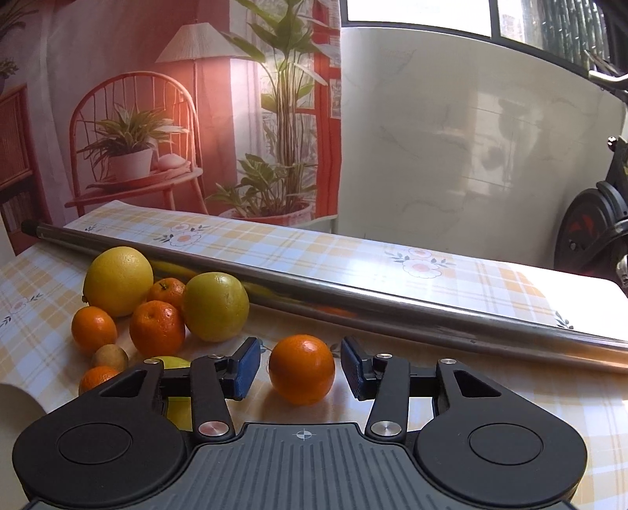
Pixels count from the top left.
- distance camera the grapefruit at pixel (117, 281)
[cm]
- 18.7 centimetres.
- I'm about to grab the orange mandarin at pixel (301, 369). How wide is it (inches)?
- 1.3 inches.
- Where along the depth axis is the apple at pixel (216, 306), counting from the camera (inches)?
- 6.8 inches.
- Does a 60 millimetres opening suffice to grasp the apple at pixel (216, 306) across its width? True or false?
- True.
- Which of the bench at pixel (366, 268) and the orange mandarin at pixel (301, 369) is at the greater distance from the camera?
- The bench.
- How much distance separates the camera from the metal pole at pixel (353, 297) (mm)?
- 190 millimetres.
